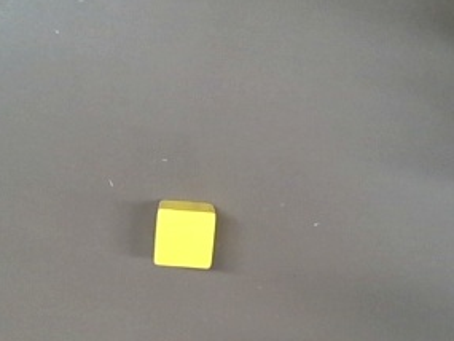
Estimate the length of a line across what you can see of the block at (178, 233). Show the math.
True size ≈ 4.9 cm
Edges: (157, 232), (214, 236)
Size in the image = √((214 - 157)² + (236 - 232)²) = 57 px
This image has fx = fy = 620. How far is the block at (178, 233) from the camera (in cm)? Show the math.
Depth = focal length · true size / size in the image = 620 · 4.9 / 57 = 53.3 cm
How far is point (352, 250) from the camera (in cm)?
57.1
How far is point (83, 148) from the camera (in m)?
0.56
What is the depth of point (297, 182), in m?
0.56
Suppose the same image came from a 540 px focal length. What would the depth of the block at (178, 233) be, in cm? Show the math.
Depth = focal length · true size / size in the image = 540 · 4.9 / 57 = 46.4 cm
